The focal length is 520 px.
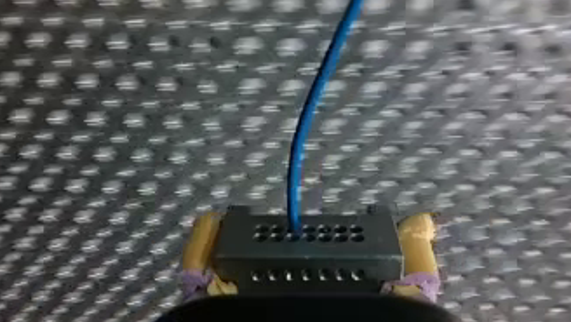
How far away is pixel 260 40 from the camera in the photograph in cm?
24.4

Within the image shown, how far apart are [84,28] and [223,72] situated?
6.7 cm

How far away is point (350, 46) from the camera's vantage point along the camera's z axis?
0.242m

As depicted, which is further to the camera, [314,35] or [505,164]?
[505,164]

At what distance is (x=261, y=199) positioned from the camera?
0.282m

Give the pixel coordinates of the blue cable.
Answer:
[319, 86]

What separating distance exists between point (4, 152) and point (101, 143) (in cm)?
5.3

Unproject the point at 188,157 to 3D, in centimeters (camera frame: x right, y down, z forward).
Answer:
(-5.0, -0.2, 27.5)

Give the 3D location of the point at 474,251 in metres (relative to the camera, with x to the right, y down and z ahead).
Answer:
(0.104, 0.050, 0.286)

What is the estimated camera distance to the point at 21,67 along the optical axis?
260mm

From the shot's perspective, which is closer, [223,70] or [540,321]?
[223,70]

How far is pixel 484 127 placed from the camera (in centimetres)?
25.4

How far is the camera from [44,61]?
25.8 cm

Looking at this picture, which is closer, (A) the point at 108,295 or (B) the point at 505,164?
(B) the point at 505,164

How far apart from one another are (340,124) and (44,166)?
158 mm

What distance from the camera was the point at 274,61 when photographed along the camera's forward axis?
248 mm

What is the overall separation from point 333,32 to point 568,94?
4.52 inches

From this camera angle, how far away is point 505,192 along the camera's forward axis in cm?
26.8
